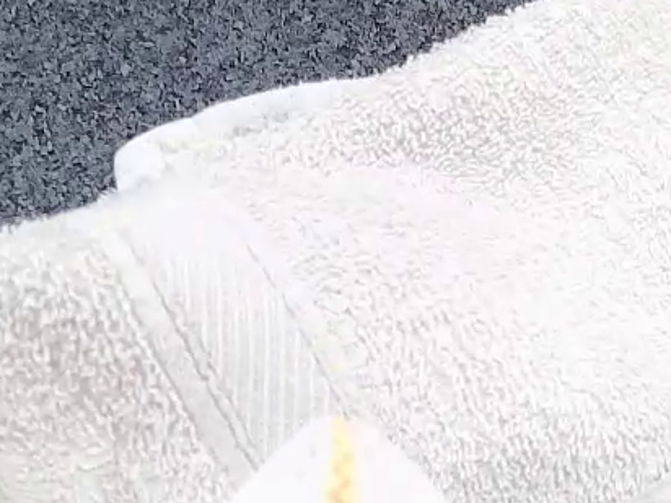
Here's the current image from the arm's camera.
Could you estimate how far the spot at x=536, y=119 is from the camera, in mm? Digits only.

151

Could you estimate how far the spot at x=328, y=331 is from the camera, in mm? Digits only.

131

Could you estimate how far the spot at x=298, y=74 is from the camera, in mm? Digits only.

216

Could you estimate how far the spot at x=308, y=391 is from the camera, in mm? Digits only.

127

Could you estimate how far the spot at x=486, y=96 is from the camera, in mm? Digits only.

150

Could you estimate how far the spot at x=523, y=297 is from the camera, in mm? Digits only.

141

